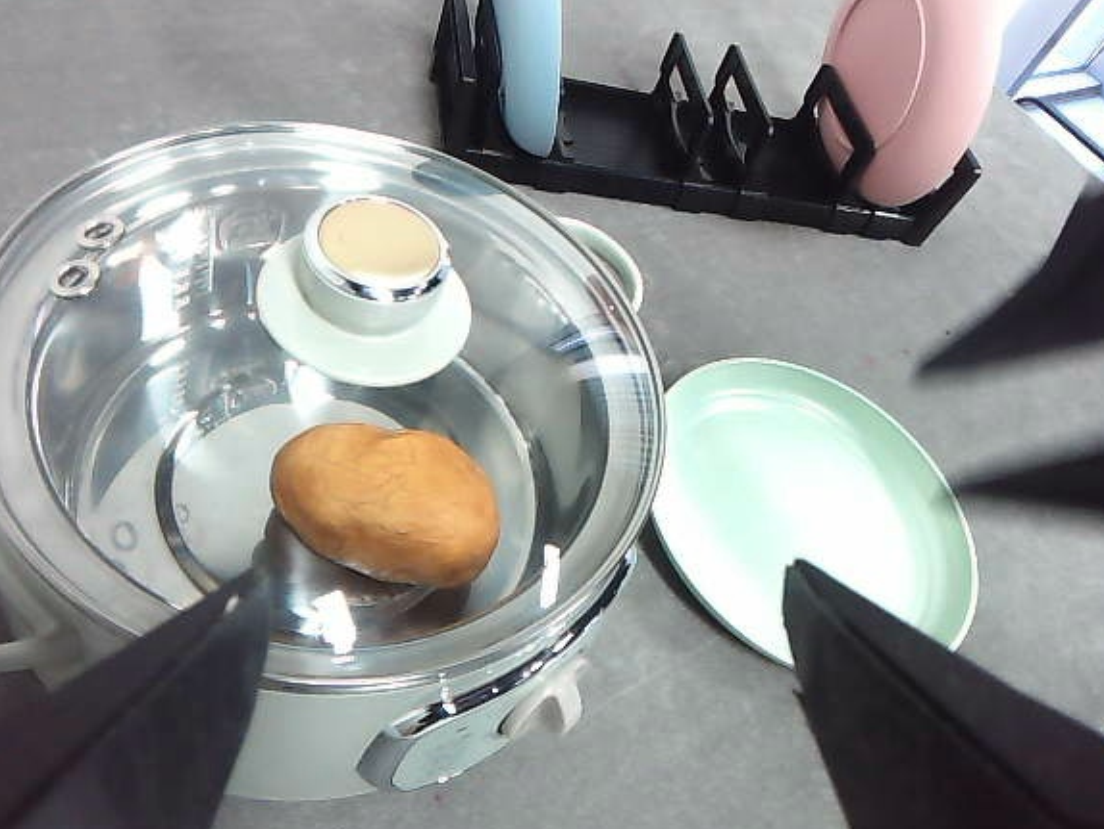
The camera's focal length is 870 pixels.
Prompt: If the robot must push one through a tight opening, which is the riskier choice, the lid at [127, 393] or the potato?
Response: the lid

Prompt: If the lid were shoved to the left across the picture, would it head toward the edge or the middle?
Response: the edge

Prompt: Viewing this photo the right way up, on which side of the lid does the curved side handle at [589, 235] appear: right or left?
Response: right

Prompt: From one position equally far from both, which of the potato or the lid would only fit entirely in the frame at a wider zoom?
Response: the lid

Prompt: If the curved side handle and the potato were packed into a tray keeping their left-to-right order from the photo, which end would the potato go in, right or left?
Response: left

